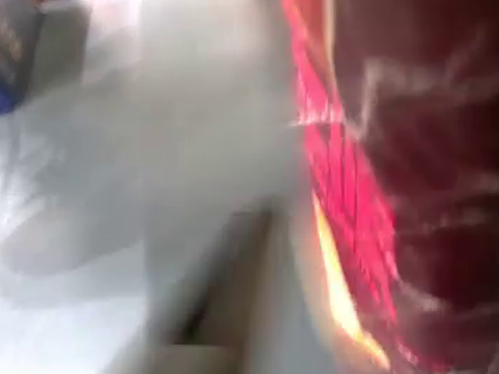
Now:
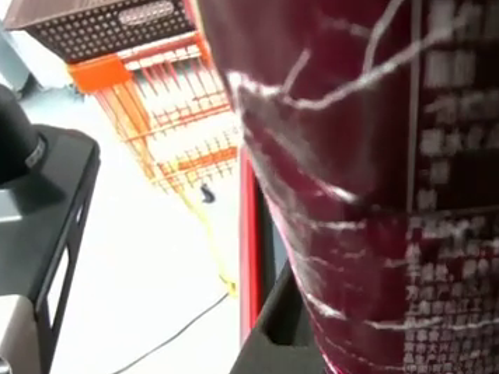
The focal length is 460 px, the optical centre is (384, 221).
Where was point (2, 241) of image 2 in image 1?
out of view
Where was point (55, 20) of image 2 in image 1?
out of view
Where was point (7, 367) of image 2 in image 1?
out of view
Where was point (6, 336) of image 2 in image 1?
out of view
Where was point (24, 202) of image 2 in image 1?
out of view
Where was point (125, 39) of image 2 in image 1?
out of view
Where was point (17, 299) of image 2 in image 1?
out of view
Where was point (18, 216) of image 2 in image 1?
out of view
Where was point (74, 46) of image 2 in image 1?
out of view
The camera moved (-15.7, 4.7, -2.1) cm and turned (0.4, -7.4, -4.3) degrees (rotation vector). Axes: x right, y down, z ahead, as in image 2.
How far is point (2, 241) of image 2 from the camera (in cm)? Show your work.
Same point in image 1: out of view, so can't triangulate
Estimated depth ≈ 34.1 cm
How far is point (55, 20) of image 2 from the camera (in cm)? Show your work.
Same point in image 1: out of view, so can't triangulate
Estimated depth ≈ 56.8 cm
